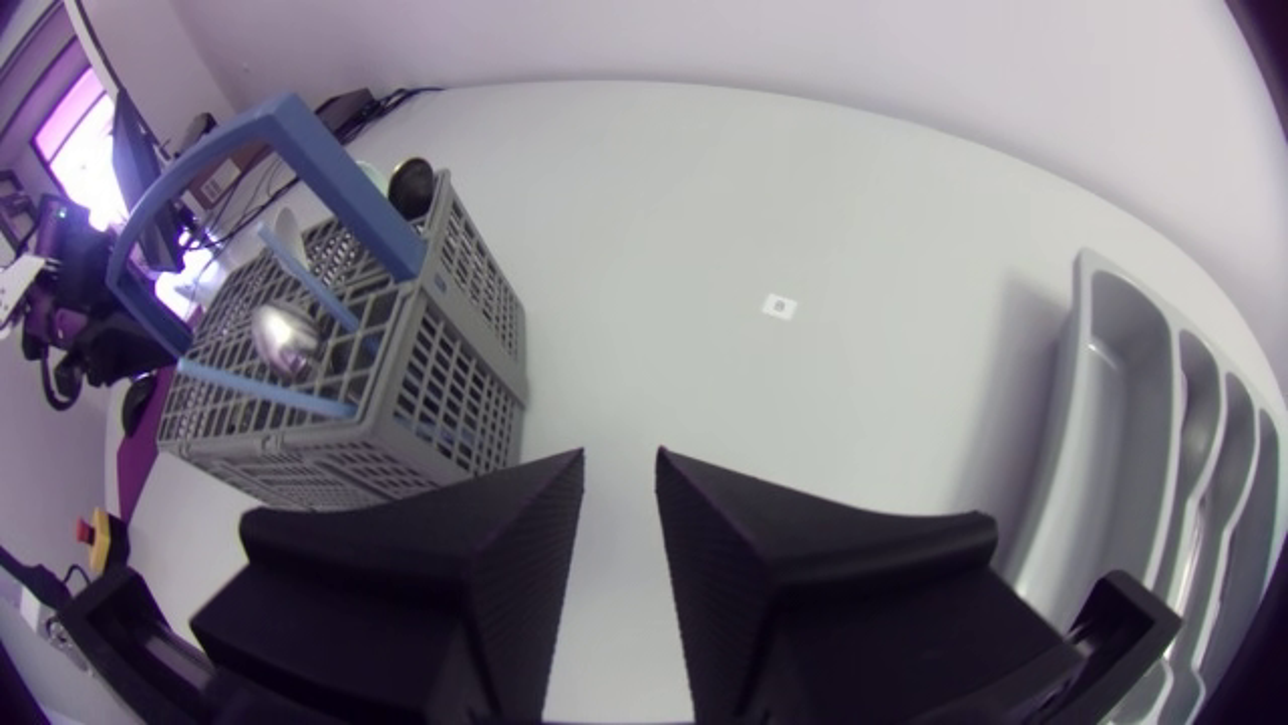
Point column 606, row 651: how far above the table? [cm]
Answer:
0.0 cm.
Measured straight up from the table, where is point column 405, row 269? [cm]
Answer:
11.9 cm.
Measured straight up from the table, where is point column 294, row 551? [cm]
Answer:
18.3 cm.
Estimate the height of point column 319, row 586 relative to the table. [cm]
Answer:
17.9 cm.
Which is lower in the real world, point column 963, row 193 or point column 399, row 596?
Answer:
Point column 963, row 193.
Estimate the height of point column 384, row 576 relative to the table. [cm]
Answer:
18.0 cm.
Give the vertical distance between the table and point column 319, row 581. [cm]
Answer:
17.9 cm.
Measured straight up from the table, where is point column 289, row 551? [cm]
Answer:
18.3 cm.
